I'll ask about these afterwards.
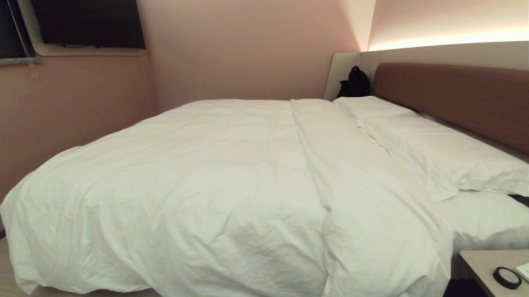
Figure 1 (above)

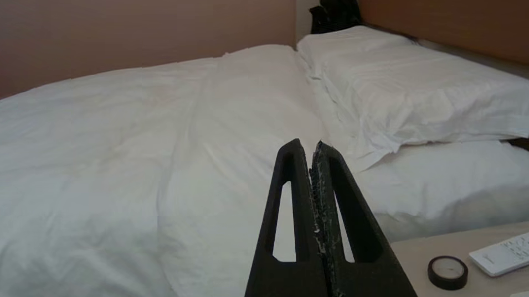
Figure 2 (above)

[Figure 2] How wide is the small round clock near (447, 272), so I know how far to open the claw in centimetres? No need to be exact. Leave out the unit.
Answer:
5
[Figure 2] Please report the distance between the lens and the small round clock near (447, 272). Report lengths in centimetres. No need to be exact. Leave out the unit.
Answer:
53
